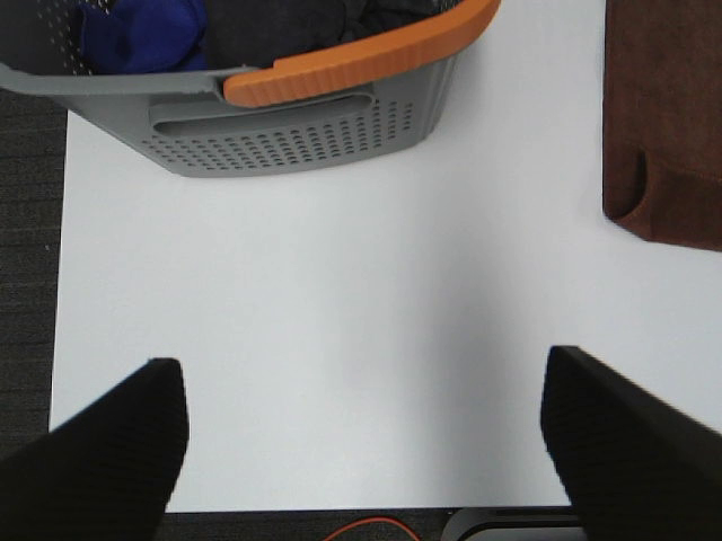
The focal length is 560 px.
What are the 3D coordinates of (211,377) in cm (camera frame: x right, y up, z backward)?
(-11.0, -9.8, -41.9)

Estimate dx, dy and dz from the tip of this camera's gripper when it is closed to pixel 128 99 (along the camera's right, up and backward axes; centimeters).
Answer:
(-11.3, 10.4, -15.5)

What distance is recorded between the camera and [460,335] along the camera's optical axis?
1.358 feet

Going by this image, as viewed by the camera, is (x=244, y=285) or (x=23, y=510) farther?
(x=244, y=285)

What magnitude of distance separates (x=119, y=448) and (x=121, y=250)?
382 mm

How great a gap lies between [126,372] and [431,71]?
31.1 centimetres

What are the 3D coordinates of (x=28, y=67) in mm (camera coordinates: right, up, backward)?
(-175, 95, -297)

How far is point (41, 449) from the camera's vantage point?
82mm

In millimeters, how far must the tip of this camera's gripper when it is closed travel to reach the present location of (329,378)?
301

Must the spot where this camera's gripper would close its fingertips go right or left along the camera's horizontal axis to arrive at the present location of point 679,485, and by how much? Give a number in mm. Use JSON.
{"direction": "right", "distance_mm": 43}

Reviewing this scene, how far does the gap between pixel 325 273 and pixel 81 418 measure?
1.109 ft

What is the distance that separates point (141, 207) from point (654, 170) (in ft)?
1.292

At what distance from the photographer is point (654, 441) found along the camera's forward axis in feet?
0.266

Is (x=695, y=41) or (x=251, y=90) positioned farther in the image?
(x=695, y=41)

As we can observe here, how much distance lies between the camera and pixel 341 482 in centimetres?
40.0

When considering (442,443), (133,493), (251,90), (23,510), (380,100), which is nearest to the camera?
(23,510)

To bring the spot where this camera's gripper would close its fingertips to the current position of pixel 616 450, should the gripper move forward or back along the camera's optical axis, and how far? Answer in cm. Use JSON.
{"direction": "back", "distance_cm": 2.9}

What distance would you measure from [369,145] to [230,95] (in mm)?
157

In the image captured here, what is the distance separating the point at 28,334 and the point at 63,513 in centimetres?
131.3

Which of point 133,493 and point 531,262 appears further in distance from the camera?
point 531,262

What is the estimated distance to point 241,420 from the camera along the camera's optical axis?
1.350 ft

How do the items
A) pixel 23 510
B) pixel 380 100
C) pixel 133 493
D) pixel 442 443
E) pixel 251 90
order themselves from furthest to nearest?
pixel 442 443
pixel 380 100
pixel 251 90
pixel 133 493
pixel 23 510

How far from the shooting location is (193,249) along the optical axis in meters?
0.437

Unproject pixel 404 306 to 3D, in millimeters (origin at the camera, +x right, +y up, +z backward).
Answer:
(34, -45, -420)

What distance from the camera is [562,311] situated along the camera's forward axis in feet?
1.354

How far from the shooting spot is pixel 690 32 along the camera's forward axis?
445 millimetres

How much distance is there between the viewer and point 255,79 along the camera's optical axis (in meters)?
0.250
